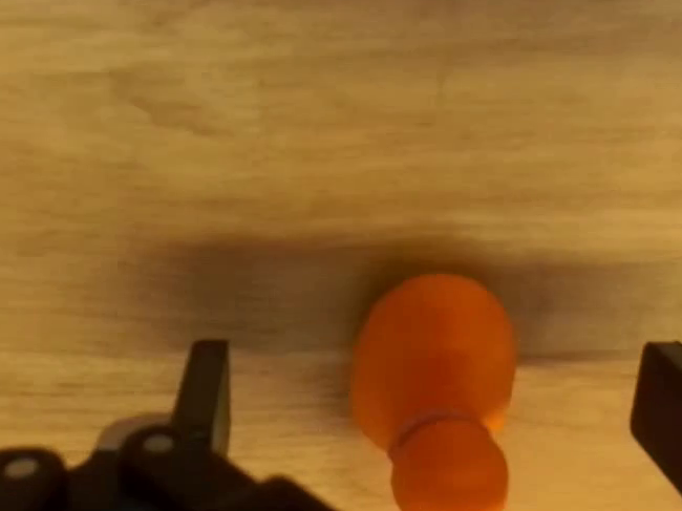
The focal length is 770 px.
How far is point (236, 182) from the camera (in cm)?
16.3
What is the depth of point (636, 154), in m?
0.160
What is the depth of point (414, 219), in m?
0.168
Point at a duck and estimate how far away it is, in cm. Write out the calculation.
Location: (437, 355)
Opposite edges: (350, 405), (509, 405)
Size in pixels = 509 - 350 = 159 px
Real size ~ 3.3 cm
Distance = focal length * real size / size in pixels = 770 * 3.3 / 159 = 16.0 cm
